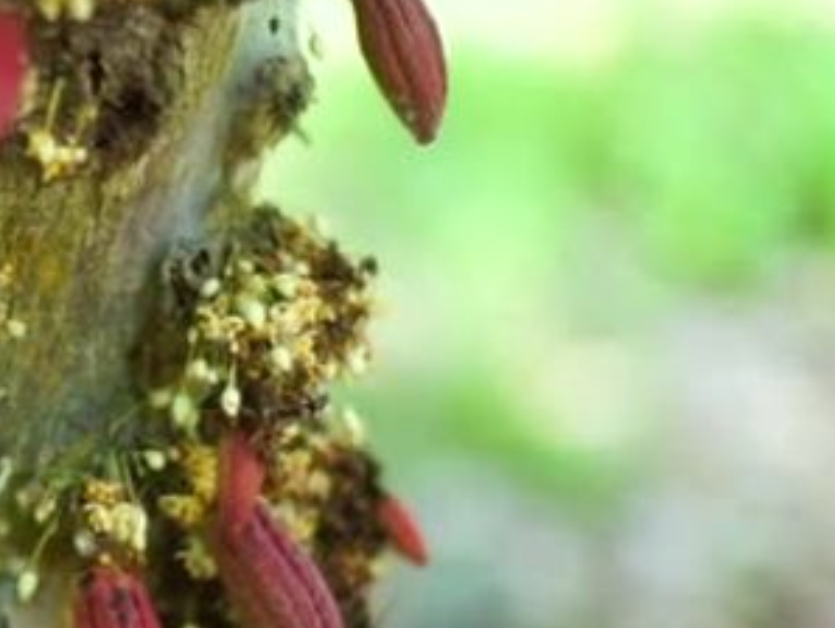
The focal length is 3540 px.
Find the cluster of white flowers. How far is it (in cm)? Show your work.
Position in the image: (273, 326)
Opposite edges: (191, 430), (334, 245)
Size in the image = √((334 - 191)² + (430 - 245)²) = 234 px
Physical size ≈ 6.3 cm
Distance from the camera = focal length × physical size / size in the image = 3540 × 6.3 / 234 = 95.3 cm
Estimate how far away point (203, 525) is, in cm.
96.8
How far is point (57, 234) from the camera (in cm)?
91.3
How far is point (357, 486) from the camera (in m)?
1.060
